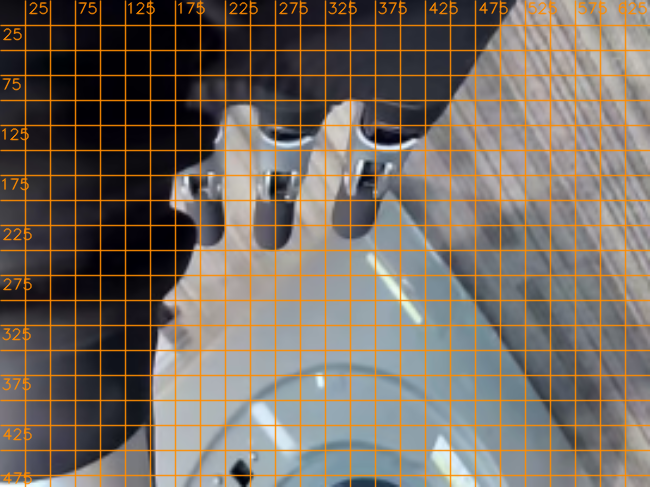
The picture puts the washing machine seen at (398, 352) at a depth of 19.4 inches.
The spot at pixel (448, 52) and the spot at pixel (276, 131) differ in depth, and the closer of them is the spot at pixel (448, 52).
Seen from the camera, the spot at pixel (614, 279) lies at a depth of 22.8 inches.
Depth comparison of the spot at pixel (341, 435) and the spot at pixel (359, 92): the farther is the spot at pixel (341, 435).
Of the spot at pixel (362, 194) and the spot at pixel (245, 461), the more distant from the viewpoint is the spot at pixel (245, 461).
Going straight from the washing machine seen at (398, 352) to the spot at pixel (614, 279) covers 10.2 inches.
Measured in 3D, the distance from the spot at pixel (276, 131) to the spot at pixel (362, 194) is 1.4 inches.
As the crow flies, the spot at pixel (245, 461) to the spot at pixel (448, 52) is 12.7 inches.
